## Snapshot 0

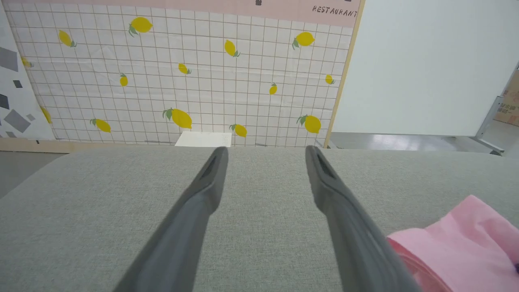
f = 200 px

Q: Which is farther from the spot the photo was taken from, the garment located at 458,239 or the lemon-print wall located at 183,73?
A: The lemon-print wall.
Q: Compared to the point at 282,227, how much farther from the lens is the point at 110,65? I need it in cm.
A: 51.5 cm.
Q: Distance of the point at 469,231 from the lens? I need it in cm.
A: 22.3 cm.
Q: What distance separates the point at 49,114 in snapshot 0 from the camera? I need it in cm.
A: 81.8 cm.
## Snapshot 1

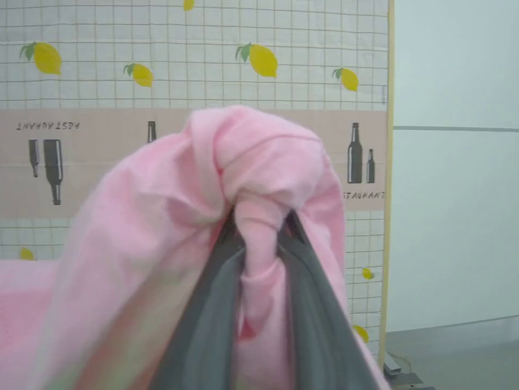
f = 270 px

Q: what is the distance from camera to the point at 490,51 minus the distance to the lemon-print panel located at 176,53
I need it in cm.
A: 28.4 cm.
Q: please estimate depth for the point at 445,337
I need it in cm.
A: 111.4 cm.
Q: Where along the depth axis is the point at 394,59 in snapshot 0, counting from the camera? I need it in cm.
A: 99.2 cm.
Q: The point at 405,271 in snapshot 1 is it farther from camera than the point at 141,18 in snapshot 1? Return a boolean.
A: True
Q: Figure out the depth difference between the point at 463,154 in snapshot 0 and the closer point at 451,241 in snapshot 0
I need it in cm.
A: 23.8 cm.
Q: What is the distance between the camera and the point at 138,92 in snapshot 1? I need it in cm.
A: 72.1 cm.
